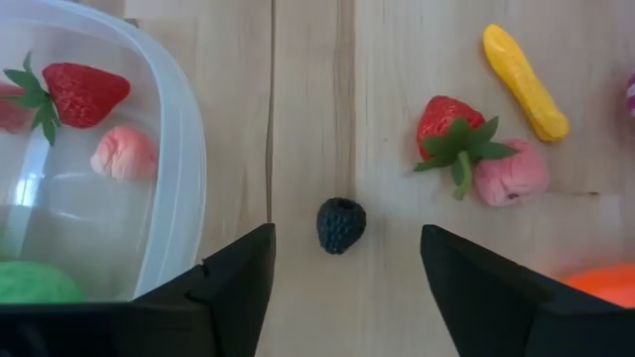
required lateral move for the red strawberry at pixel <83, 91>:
left
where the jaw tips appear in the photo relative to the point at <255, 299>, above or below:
above
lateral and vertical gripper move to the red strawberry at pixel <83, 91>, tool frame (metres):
left 0.12, up 0.04
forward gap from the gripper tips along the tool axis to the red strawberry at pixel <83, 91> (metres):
0.06
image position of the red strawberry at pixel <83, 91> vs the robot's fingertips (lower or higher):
higher
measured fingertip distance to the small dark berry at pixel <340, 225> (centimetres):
4
